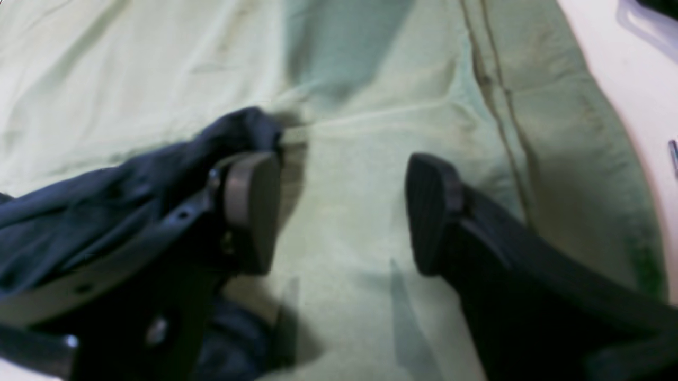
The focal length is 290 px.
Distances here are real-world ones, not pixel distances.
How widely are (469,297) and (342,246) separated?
3.88 inches

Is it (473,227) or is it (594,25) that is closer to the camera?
(473,227)

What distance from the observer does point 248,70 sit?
0.230 meters

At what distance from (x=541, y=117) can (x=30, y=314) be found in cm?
21.3

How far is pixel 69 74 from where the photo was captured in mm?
295

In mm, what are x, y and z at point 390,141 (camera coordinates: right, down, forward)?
(32, -31, 183)

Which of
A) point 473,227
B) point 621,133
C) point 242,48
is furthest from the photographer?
point 242,48

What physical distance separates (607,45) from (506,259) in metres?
0.191

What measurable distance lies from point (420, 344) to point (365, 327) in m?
0.029

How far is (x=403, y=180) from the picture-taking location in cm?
17.4

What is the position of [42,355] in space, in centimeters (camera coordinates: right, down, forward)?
(-4.3, 2.4, 4.1)

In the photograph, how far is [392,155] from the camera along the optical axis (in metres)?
0.180

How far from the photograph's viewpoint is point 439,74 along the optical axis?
189mm

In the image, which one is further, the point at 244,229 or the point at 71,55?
the point at 71,55

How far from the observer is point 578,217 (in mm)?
147

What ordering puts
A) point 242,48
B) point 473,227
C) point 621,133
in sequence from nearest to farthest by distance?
point 473,227 < point 621,133 < point 242,48

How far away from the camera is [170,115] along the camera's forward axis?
0.785 feet

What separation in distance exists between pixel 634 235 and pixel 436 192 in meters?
0.128

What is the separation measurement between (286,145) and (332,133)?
0.109ft

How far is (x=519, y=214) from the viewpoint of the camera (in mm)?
152

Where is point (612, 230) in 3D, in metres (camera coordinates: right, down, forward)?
(0.135, 0.019, 0.142)

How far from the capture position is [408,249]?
16.2 cm
